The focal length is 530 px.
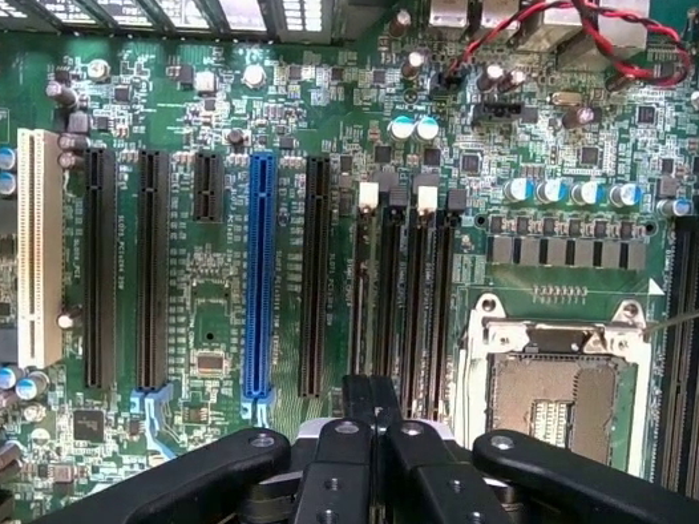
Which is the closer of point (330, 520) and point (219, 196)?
point (330, 520)

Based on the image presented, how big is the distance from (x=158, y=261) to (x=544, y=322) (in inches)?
5.87

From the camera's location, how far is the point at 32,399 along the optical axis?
0.198 m

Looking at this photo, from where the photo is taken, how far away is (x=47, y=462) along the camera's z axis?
0.201 metres

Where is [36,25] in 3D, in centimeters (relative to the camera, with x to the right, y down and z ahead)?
(-11.4, -8.6, 18.4)

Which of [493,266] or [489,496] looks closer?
[489,496]

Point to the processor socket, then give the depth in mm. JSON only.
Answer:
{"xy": [556, 391], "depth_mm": 208}

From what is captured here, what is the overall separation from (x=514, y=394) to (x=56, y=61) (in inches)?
8.53

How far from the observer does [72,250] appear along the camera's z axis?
195 millimetres

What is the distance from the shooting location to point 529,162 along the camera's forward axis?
0.666 feet

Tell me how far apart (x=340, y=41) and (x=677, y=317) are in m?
0.157

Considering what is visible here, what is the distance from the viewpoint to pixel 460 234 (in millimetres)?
204

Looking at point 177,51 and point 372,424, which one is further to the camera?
point 177,51

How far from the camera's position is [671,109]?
8.07 inches

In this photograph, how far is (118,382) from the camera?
0.658 ft

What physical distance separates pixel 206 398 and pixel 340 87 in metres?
0.131

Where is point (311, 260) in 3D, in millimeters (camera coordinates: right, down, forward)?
(-14, -1, 194)

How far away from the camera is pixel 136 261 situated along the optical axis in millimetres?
197
